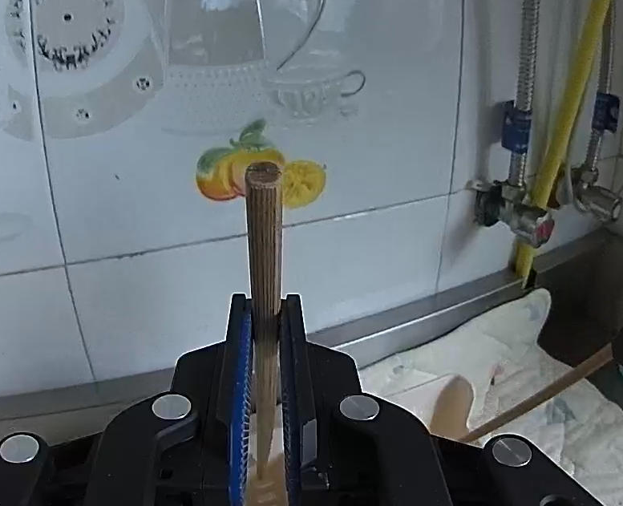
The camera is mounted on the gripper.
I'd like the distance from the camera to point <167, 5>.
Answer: The camera is 267 mm from point <167, 5>.
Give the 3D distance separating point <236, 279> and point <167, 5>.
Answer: Somewhere around 208 mm.
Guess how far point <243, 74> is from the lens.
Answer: The camera is 310 mm from point <243, 74>.
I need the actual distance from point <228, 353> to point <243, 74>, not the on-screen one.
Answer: Straight line: 254 mm.
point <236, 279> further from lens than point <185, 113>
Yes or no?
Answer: yes
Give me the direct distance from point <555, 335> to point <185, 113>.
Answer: About 548 mm apart.
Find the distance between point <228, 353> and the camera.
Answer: I'd say 99 mm.
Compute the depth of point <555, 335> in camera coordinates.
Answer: The camera is 603 mm from point <555, 335>.
